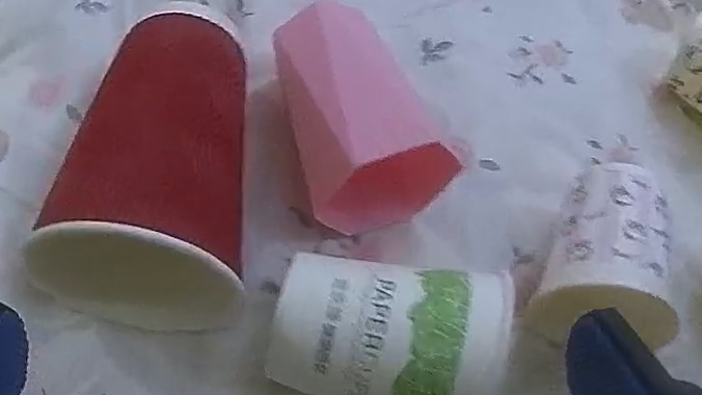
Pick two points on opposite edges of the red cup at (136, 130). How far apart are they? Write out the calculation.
True size ≈ 13.2 cm
Edge pixels: (132, 324), (139, 19)
Size in the image = √((139 − 132)² + (324 − 19)²) = 305 px
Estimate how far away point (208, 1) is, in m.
0.350
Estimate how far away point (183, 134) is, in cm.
23.6
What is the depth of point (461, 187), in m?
0.307
